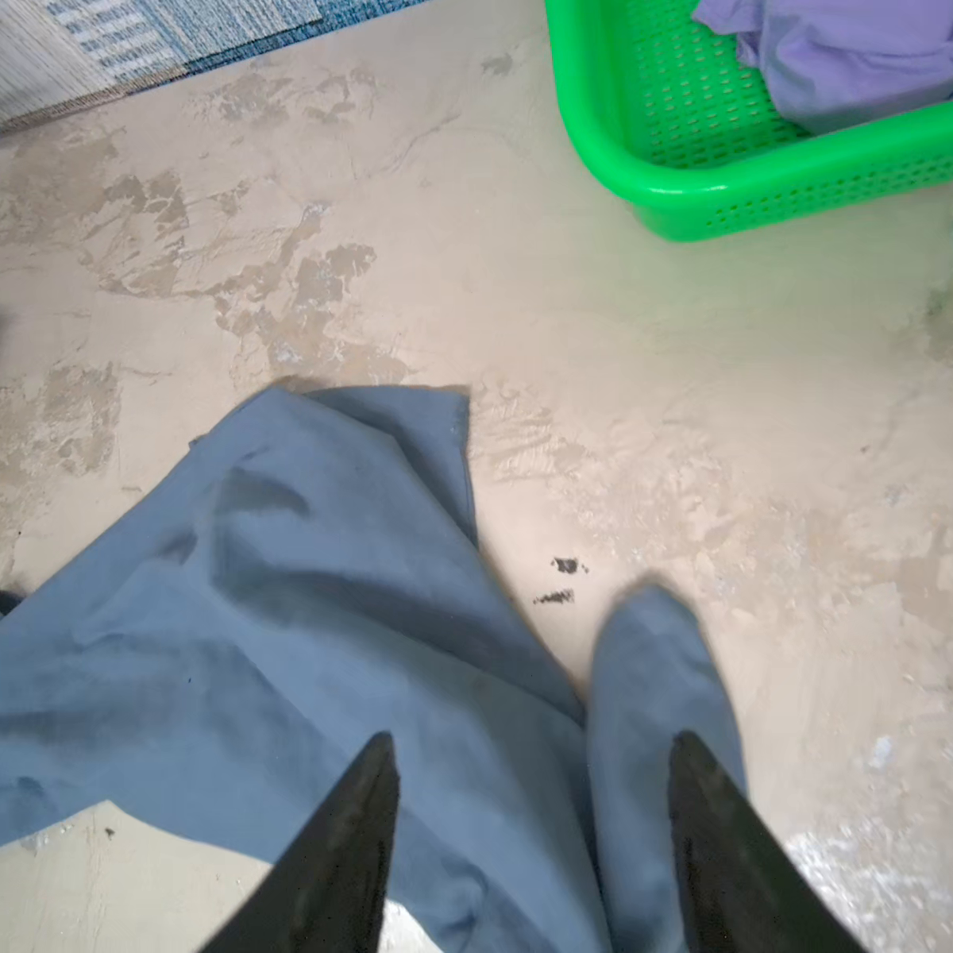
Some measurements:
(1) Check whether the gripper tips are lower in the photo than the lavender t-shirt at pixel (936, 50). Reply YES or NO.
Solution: YES
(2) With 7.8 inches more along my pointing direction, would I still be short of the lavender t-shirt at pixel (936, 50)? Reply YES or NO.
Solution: YES
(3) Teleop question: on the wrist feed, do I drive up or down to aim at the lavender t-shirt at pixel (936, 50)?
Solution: up
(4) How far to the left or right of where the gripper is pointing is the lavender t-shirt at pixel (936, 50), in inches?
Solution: right by 7.9 inches
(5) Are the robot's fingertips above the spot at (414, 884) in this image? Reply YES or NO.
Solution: YES
